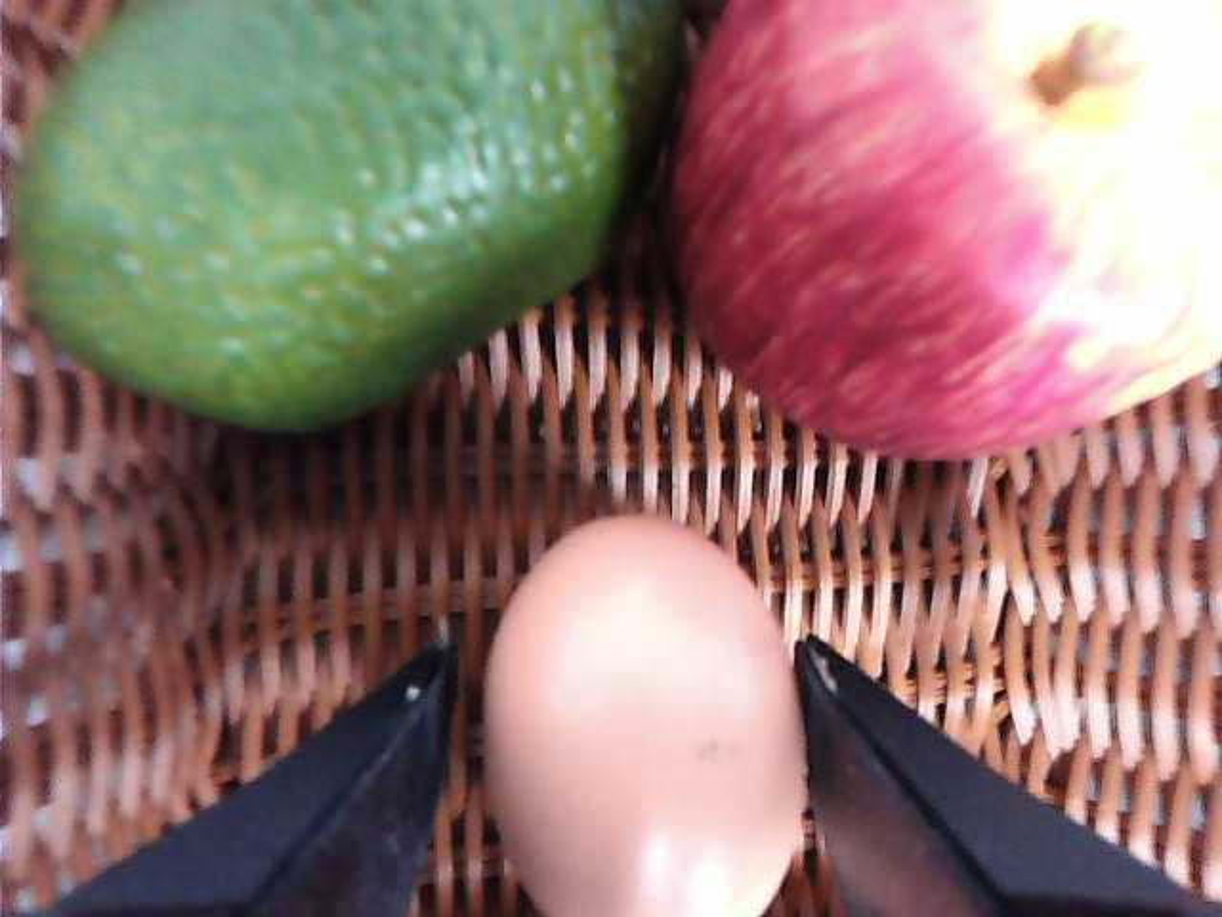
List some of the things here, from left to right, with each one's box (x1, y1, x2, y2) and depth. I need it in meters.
- brown wicker basket: [0, 0, 1222, 915]; 0.128 m
- green avocado: [17, 0, 682, 430]; 0.085 m
- red apple: [672, 0, 1222, 458]; 0.080 m

